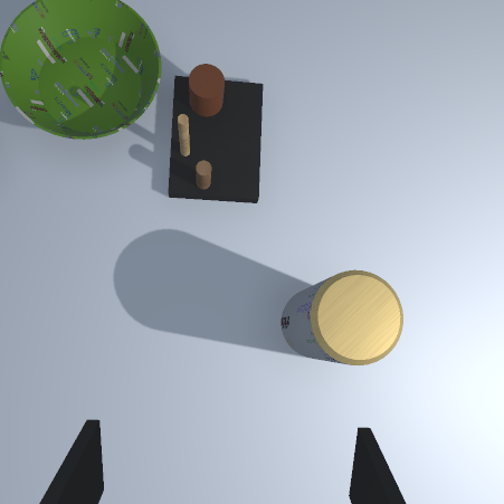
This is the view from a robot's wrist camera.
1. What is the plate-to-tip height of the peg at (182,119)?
approximately 0.063 m
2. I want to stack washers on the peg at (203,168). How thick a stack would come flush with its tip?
approximately 0.036 m
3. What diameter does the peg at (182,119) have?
approximately 0.009 m
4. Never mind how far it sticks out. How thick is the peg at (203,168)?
approximately 0.013 m
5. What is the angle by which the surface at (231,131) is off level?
approximately 0 degrees
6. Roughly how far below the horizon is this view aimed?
approximately 77 degrees
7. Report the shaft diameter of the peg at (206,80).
approximately 0.031 m
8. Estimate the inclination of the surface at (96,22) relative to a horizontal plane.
approximately 60 degrees
